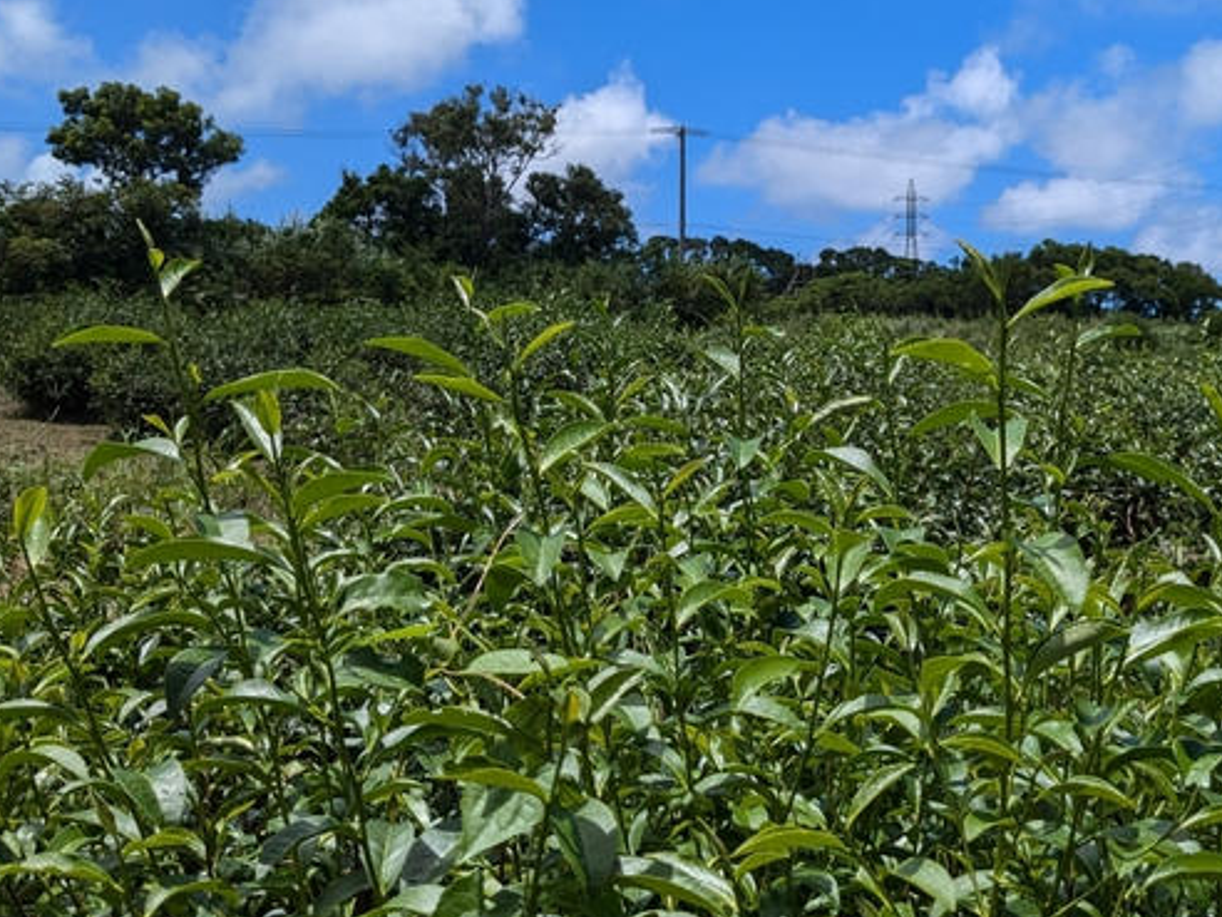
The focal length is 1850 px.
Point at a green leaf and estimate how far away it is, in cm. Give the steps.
Pixel: (192, 552)
Edges: (130, 555), (262, 552)
Size in the image = √((262 - 130)² + (555 - 552)²) = 132 px
Physical size ≈ 7.0 cm
Depth = focal length · physical size / size in the image = 1850 · 7.0 / 132 = 98.1 cm
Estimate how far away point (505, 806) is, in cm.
86.4
